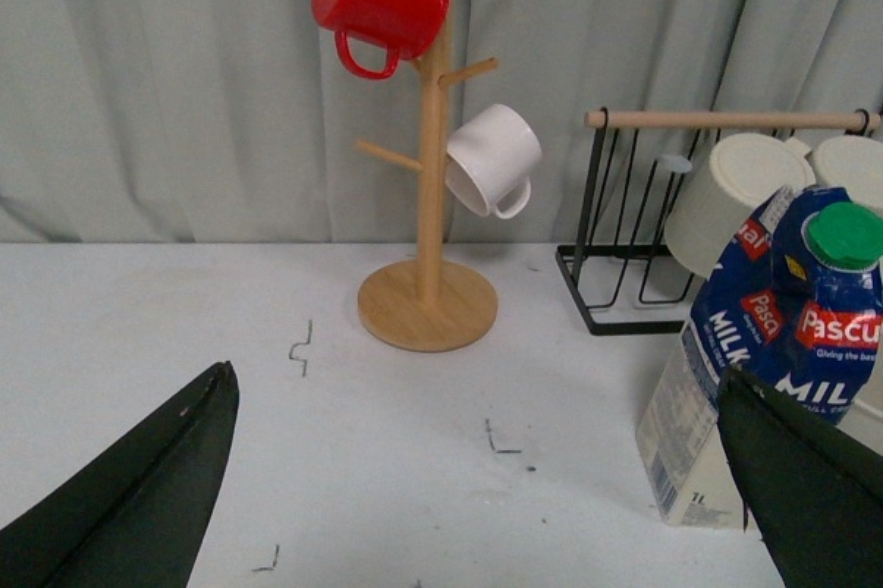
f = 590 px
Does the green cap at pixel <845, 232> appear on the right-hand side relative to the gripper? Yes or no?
yes

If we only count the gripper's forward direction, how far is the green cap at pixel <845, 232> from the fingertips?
14.3 centimetres

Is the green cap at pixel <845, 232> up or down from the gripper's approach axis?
down

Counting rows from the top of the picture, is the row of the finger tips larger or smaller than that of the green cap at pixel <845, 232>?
larger

